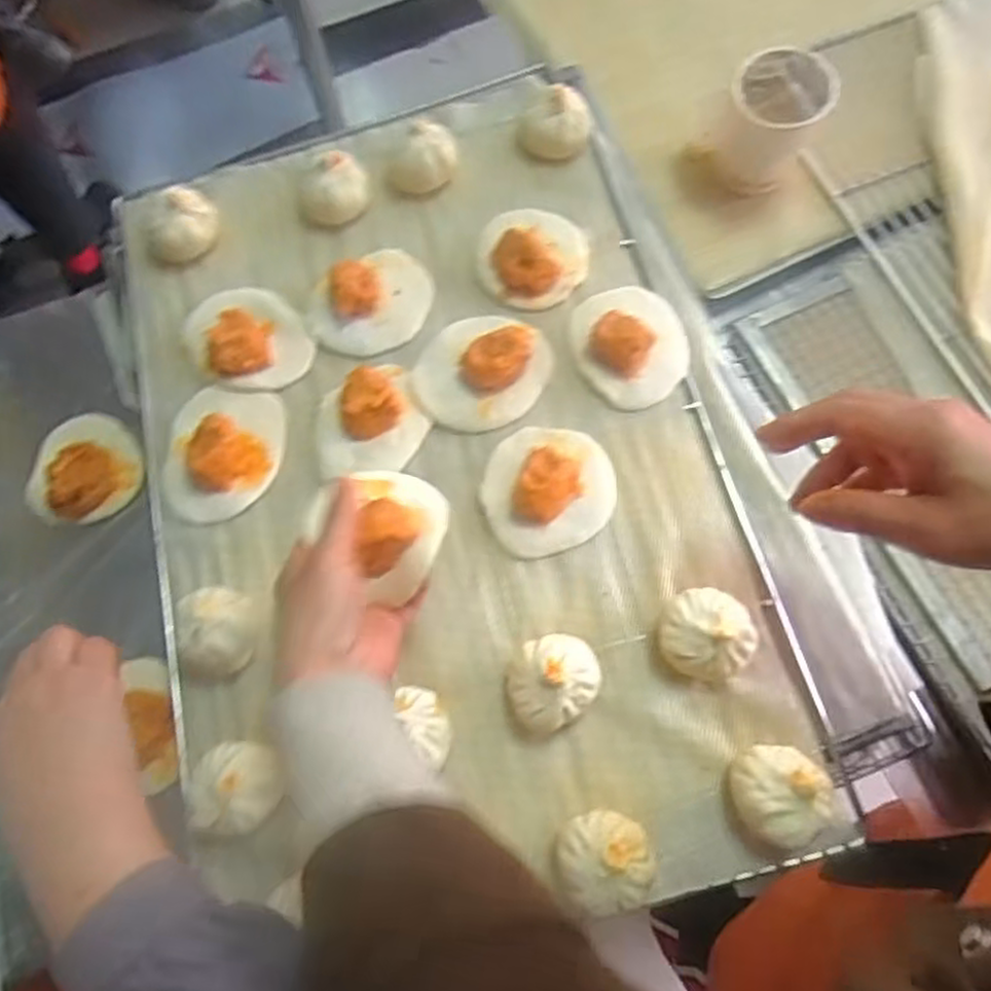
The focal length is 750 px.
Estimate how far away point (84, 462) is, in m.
0.567
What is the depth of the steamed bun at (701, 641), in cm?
46.3
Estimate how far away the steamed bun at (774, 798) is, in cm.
43.0
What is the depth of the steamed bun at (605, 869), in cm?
41.8
